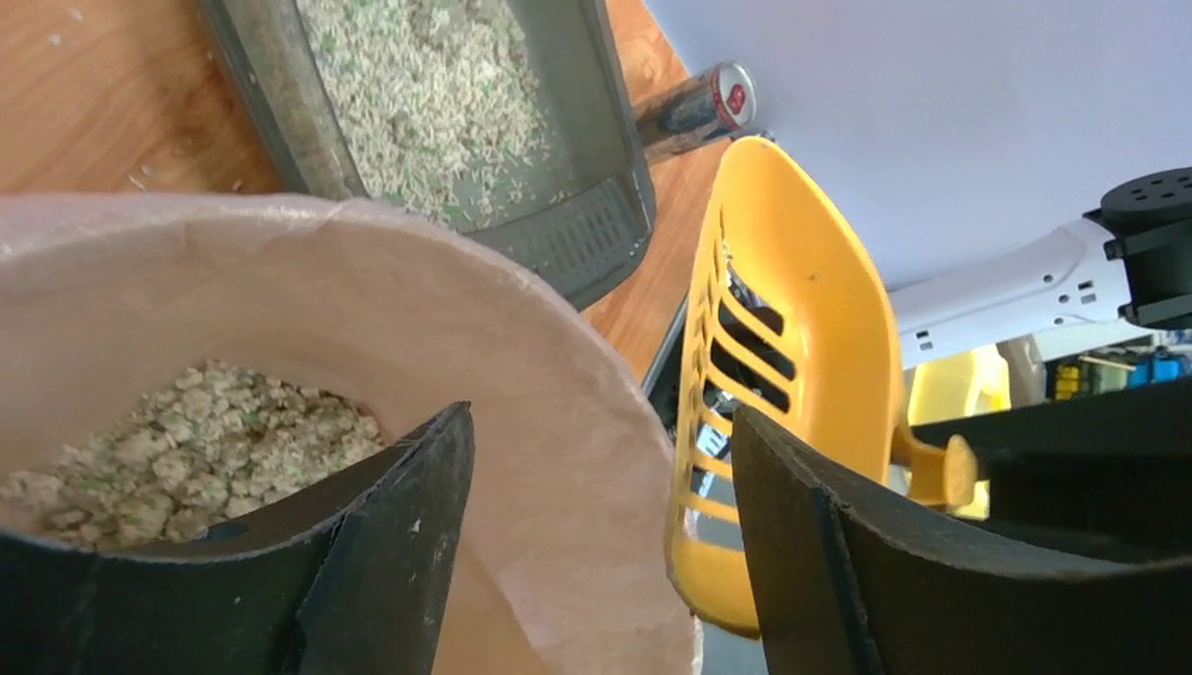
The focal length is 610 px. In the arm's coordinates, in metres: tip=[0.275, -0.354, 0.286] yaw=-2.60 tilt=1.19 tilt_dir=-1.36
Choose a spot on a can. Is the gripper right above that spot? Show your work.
Can: pixel (706, 111)
Spot straight below the gripper: (342, 430)
Offset right in the picture: about 0.226 m
Offset up in the picture: about 0.244 m
Picture right, in the arm's axes = (cos(yaw), sin(yaw)) = (cos(-2.60), sin(-2.60)) = (-0.857, -0.516)
Picture up, in the arm's axes = (-sin(yaw), cos(yaw)) = (0.516, -0.857)
Move = offset right * picture right + offset up * picture up = 0.226 * (-0.857, -0.516) + 0.244 * (0.516, -0.857) = (-0.068, -0.326) m
Goal = tip + move = (0.275, -0.354) + (-0.068, -0.326) = (0.207, -0.680) m
Length of the move = sqrt((-0.068)^2 + (-0.326)^2) = 0.333 m
Lined up (within 0.02 m)? 0.333 >= 0.02, so no
